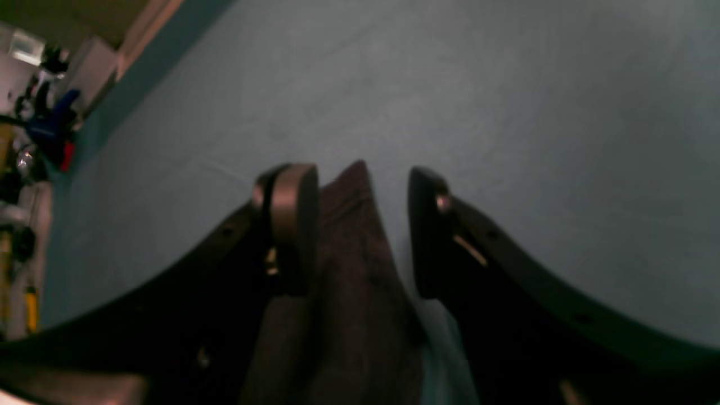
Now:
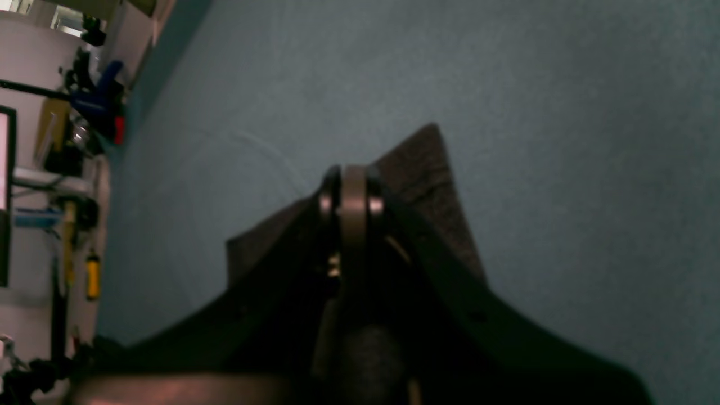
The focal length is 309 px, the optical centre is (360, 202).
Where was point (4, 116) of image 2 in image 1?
out of view
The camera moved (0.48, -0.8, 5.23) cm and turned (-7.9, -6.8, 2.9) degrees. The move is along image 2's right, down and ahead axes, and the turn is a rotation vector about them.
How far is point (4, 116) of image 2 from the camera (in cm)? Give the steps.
Match in image 1: out of view, so can't triangulate
Depth by eye: about 71.4 cm
